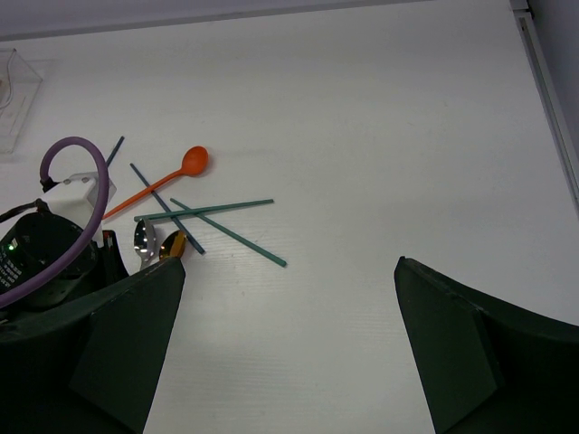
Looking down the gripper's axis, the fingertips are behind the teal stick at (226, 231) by 20.5 cm.
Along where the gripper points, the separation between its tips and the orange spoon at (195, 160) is 29.5 cm.
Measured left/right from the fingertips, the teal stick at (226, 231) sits 7.9 cm left.
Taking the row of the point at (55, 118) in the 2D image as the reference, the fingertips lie below it.
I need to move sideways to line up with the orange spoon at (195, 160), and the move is 12.7 cm left.
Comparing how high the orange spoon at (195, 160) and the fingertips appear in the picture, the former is higher.
